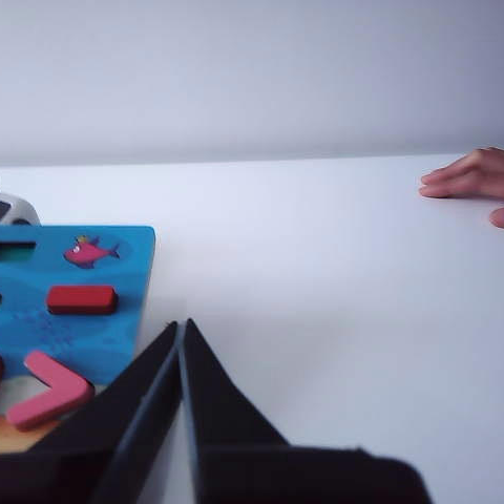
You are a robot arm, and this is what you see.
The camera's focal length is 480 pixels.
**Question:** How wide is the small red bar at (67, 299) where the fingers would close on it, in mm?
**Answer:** 14 millimetres

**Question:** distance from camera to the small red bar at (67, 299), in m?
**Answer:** 0.24 metres

